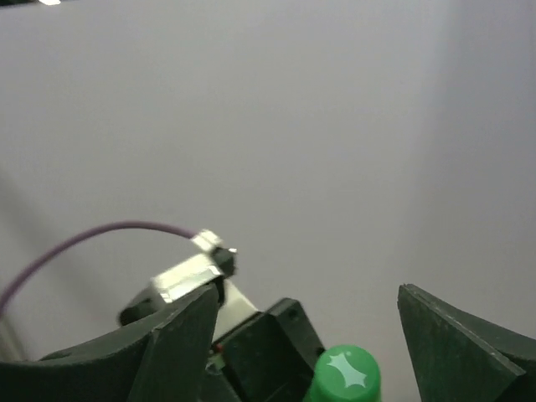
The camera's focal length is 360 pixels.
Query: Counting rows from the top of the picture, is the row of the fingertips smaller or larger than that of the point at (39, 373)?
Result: smaller
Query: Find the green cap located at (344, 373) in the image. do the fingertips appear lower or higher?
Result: higher
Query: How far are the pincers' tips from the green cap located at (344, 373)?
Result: roughly 4.5 cm
